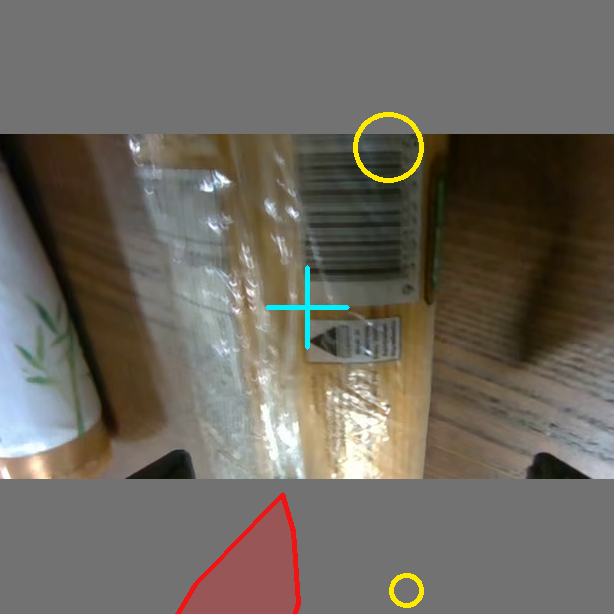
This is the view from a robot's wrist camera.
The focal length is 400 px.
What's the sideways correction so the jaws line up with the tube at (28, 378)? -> 143 mm to the left
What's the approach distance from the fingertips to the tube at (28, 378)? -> 72 mm
